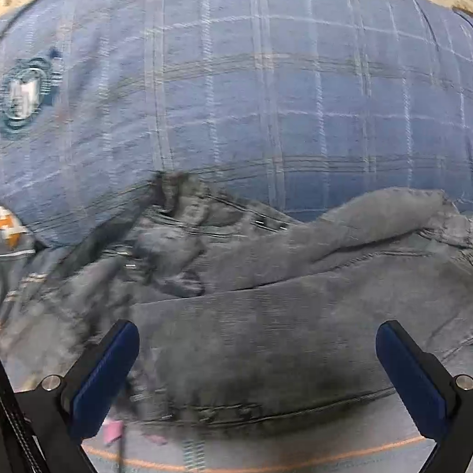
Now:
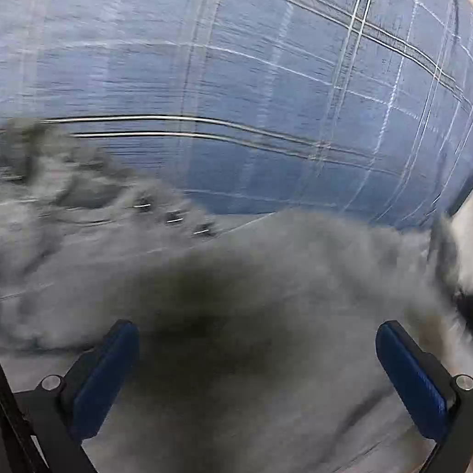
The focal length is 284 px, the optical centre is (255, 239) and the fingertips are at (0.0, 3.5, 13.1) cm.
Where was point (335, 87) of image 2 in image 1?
[365, 116]
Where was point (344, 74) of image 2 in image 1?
[367, 106]
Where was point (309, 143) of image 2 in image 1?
[361, 159]
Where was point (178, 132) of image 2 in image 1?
[274, 170]
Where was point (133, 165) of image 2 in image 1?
[249, 196]
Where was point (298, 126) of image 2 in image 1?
[350, 149]
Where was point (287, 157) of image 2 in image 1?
[349, 173]
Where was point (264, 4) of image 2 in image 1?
[301, 76]
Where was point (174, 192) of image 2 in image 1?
[280, 212]
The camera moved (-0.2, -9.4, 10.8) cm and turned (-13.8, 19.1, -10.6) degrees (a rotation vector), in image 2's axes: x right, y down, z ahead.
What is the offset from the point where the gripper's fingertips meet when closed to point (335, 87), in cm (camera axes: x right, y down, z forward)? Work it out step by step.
In image 1: (365, 116)
Lens distortion: too large to triangulate
Estimated depth ≈ 24.9 cm
Right of the camera ≈ 8.1 cm
Down from the camera ≈ -15.4 cm
Offset = (right, down, depth) - fingertips = (8.1, -15.4, 24.9) - (0.0, 3.5, 13.1) = (8.1, -18.9, 11.8) cm
Is that point where the fingertips would close? no
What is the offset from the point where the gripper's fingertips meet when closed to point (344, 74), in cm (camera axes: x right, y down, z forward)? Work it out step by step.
In image 1: (367, 106)
Lens distortion: too large to triangulate
Estimated depth ≈ 24.2 cm
Right of the camera ≈ 9.0 cm
Down from the camera ≈ -16.8 cm
Offset = (right, down, depth) - fingertips = (9.0, -16.8, 24.2) - (0.0, 3.5, 13.1) = (9.0, -20.3, 11.1) cm
Is that point where the fingertips would close? no
